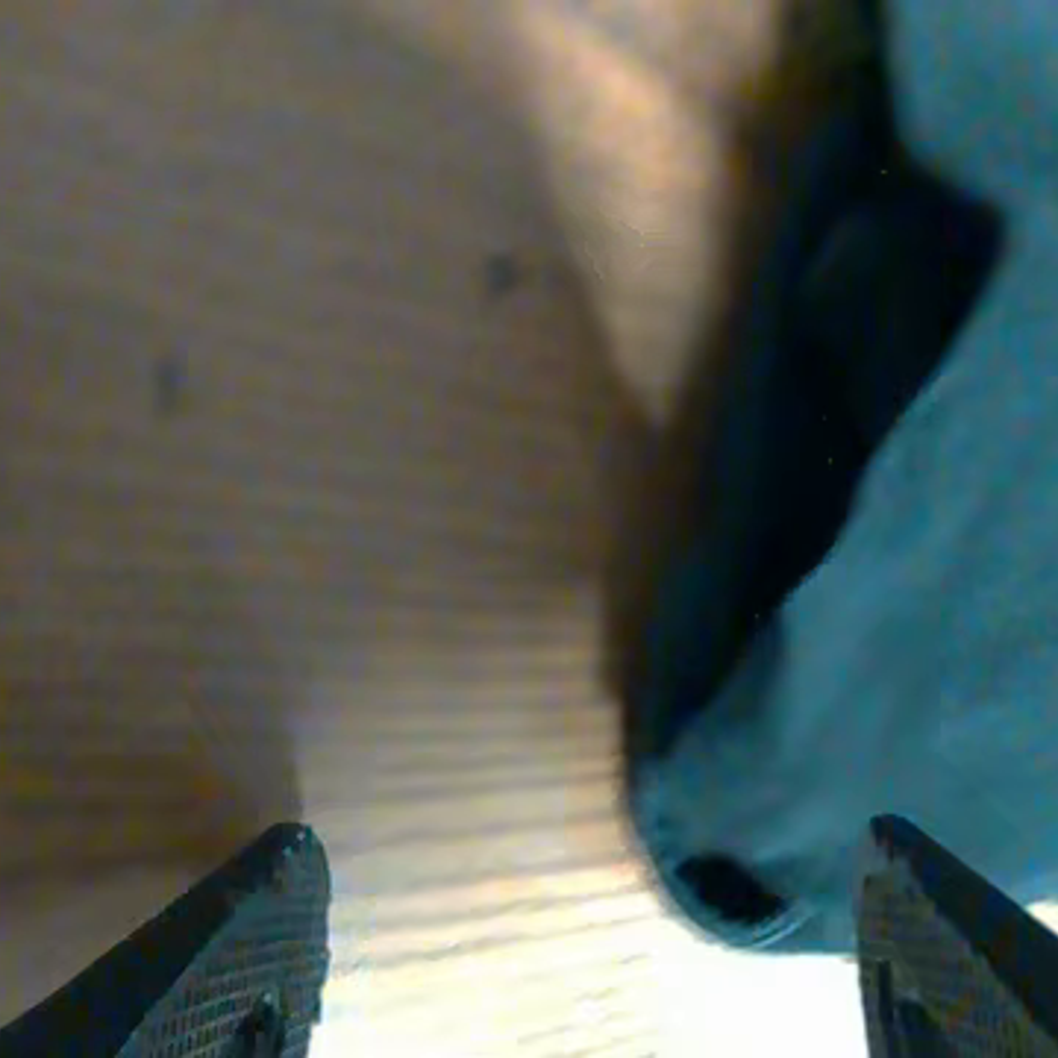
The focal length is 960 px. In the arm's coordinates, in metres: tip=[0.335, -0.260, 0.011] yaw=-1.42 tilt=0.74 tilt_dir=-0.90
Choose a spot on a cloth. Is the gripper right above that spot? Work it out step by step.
Cloth: pixel (938, 601)
Where the gripper would land: (445, 796)
Gap right in the image ≈ 0.062 m
Gap up in the image ≈ 0.021 m
Image right, in the arm's axes = (cos(yaw), sin(yaw)) = (cos(-1.42), sin(-1.42)) = (0.150, -0.989)
Image up, in the arm's axes = (-sin(yaw), cos(yaw)) = (0.989, 0.150)
Move = gap right * image right + gap up * image up = 0.062 * (0.150, -0.989) + 0.021 * (0.989, 0.150) = (0.030, -0.058) m
New position = tip + move = (0.335, -0.260) + (0.030, -0.058) = (0.365, -0.318) m
Length of the move = sqrt(0.030^2 + (-0.058)^2) = 0.065 m
Lined up (within 0.02 m)? 0.065 >= 0.02, so no
